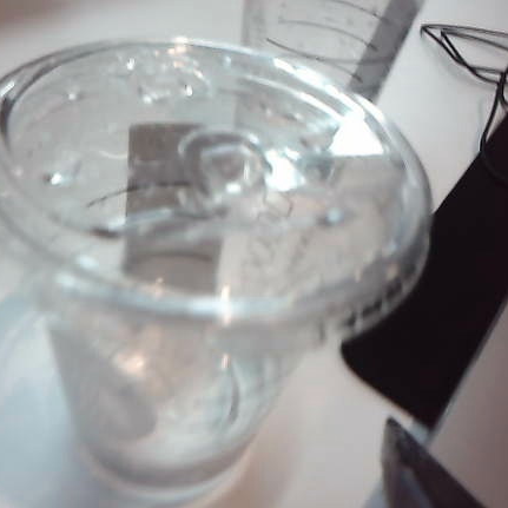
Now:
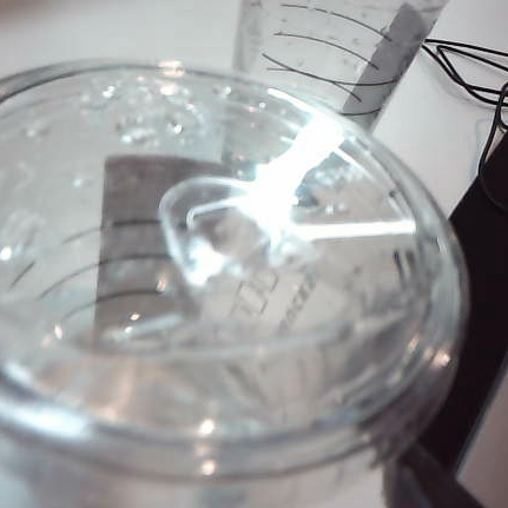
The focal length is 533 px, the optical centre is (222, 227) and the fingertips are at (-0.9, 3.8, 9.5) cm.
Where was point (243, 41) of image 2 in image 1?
[249, 31]
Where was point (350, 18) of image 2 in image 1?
[344, 0]
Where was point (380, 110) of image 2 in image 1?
[379, 87]
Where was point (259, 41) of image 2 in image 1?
[263, 28]
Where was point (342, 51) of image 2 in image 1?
[339, 32]
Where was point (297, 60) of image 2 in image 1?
[298, 42]
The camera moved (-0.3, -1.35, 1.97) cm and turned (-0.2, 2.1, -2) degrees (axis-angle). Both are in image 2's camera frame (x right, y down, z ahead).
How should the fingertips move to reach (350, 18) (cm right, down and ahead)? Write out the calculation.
Same point in image 1: (344, 0)
Lens distortion: small
With the camera's turn undone = (344, 0) rotated by (0.2, -2.1, 2) degrees = (332, 4)
Shift in x = 332 − 350 = -18 px
Pixels from centre = 332 − 222 = 110 px
Depth = (focal length × move right − pixels from centre × move ahead) ÷ shift = (533 × (-0.3) − 110 × 1.97) ÷ (-18) = (-159.9 − 216.7) ÷ (-18) = -376.6 ÷ (-18) = 20.9 cm
Right of the camera = (x − centre x) × depth ÷ focal length = (350 − 222) × 20.9 ÷ 533 = 5.0 cm
Down from the camera = (y − centre y) × depth ÷ focal length = (18 − 227) × 20.9 ÷ 533 = -8.2 cm
From the fingertips = (right, down, depth) − fingertips = (5.0, -8.2, 20.9) − (-0.9, 3.8, 9.5) = (5.9, -12.0, 11.4) cm
Would closing now pinch that exact spot? no
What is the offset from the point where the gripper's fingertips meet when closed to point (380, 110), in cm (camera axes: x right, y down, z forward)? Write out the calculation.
Same point in image 1: (379, 87)
Lens distortion: small
With the camera's turn undone = (379, 87) rotated by (0.2, -2.1, 2) degrees = (363, 92)
Shift in y = 92 − 110 = -18 px
Pixels from centre = 92 − 227 = -135 px
Depth = (focal length × move down − pixels from centre × move ahead) ÷ shift = (533 × (-1.35) − (-135) × 1.97) ÷ (-18) = (-719.55 − (-265.95)) ÷ (-18) = -453.6 ÷ (-18) = 25.2 cm
Right of the camera = (x − centre x) × depth ÷ focal length = (380 − 222) × 25.2 ÷ 533 = 7.5 cm
Down from the camera = (y − centre y) × depth ÷ focal length = (110 − 227) × 25.2 ÷ 533 = -5.5 cm
From the fingertips = (right, down, depth) − fingertips = (7.5, -5.5, 25.2) − (-0.9, 3.8, 9.5) = (8.4, -9.3, 15.7) cm
Would closing now pinch that exact spot? no
